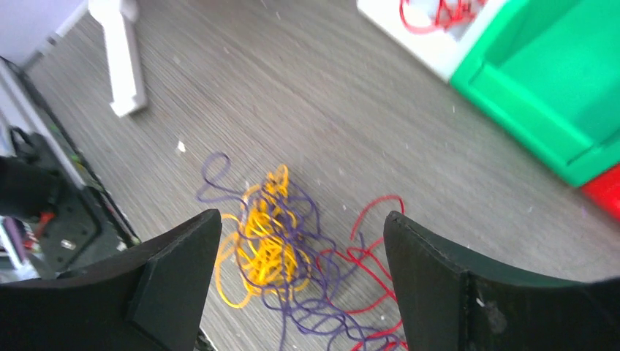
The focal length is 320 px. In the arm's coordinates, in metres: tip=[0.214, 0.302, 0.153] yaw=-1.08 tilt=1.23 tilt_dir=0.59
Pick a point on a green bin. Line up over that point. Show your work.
Green bin: at (537, 74)
Where the gripper would land: (346, 251)
Offset right in the picture ≈ 0.173 m
Offset up in the picture ≈ 0.140 m
Picture right, in the arm's axes = (cos(yaw), sin(yaw)) = (cos(-1.08), sin(-1.08)) = (0.471, -0.882)
Picture up, in the arm's axes = (-sin(yaw), cos(yaw)) = (0.882, 0.471)
Move = offset right * picture right + offset up * picture up = 0.173 * (0.471, -0.882) + 0.140 * (0.882, 0.471) = (0.205, -0.087) m
Goal = tip + move = (0.214, 0.302) + (0.205, -0.087) = (0.419, 0.215) m
Distance to move = sqrt(0.205^2 + (-0.087)^2) = 0.223 m
Lined up to begin with (within 0.02 m)? 0.223 >= 0.02, so no
